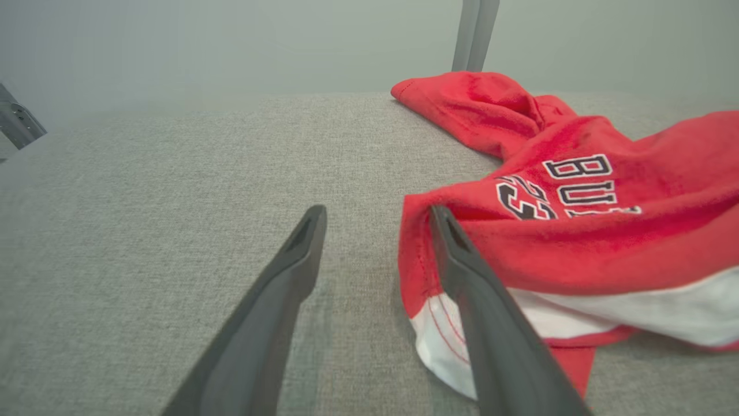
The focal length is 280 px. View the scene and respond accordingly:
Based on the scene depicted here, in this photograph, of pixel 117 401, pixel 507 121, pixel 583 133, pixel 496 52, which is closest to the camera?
pixel 117 401

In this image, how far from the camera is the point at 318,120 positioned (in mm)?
230

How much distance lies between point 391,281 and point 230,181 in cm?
12.0

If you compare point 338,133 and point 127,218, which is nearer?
point 127,218

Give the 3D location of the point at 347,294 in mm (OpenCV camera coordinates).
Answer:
(-10, 42, 126)

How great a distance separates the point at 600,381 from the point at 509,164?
9.9 centimetres

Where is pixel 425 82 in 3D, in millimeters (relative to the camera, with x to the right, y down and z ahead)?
(46, -96, 231)

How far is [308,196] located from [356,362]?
0.305 ft

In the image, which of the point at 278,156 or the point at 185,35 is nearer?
the point at 278,156

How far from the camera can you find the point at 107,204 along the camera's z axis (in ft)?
0.541

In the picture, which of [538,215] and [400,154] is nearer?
[538,215]

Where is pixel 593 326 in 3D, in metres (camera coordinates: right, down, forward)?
(0.087, 0.049, 0.106)

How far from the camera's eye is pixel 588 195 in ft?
0.407

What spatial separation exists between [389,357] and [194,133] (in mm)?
211

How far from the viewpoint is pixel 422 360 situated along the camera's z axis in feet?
0.346

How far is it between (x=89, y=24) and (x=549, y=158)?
682mm

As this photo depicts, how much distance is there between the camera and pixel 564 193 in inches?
5.04

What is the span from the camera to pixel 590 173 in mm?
125

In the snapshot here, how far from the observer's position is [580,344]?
106mm

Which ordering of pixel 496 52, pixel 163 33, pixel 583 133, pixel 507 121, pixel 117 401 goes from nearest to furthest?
pixel 117 401 → pixel 583 133 → pixel 507 121 → pixel 163 33 → pixel 496 52

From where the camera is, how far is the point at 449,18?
1.647 ft

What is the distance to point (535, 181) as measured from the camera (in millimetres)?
134

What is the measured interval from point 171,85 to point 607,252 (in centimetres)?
67.7
